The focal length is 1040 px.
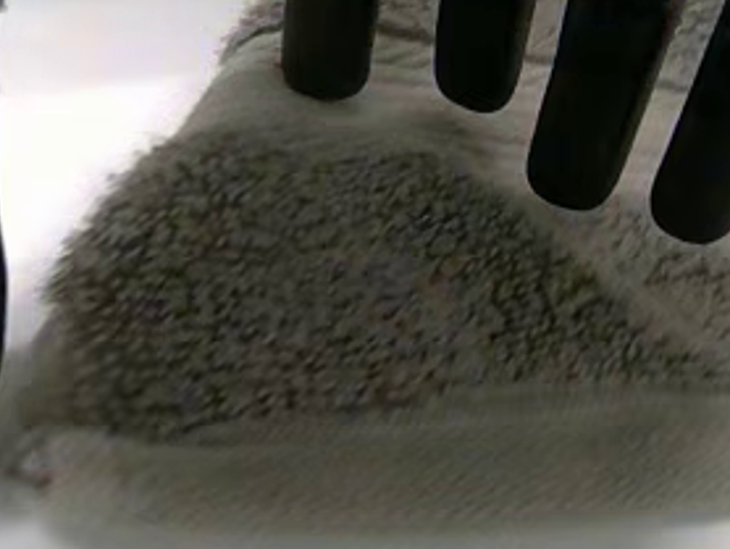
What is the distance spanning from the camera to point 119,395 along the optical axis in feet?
0.375

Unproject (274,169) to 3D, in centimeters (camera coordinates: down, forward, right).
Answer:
(-1.4, 14.6, -1.3)

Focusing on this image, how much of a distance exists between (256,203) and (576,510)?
0.190ft

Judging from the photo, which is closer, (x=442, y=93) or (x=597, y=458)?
(x=597, y=458)

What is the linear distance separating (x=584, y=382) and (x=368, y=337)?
0.031 metres

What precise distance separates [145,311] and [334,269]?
2.7 centimetres

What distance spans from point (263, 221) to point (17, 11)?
8.4cm

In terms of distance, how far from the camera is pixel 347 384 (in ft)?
0.411

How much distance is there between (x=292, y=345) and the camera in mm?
127

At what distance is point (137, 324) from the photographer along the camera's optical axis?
0.400 feet

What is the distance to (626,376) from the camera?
14.4 centimetres

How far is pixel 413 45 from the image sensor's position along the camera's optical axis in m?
0.194

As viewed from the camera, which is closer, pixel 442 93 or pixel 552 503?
pixel 552 503

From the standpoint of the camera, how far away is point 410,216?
15.0 centimetres

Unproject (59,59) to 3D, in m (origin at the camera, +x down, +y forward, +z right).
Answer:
(-0.037, 0.183, -0.054)

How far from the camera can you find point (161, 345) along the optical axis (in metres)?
0.121

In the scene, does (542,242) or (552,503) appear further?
(542,242)

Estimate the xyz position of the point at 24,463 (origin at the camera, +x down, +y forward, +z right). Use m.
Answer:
(0.020, 0.106, -0.036)

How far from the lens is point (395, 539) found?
0.113m

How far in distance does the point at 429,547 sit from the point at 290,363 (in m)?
0.028

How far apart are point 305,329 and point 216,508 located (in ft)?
0.093
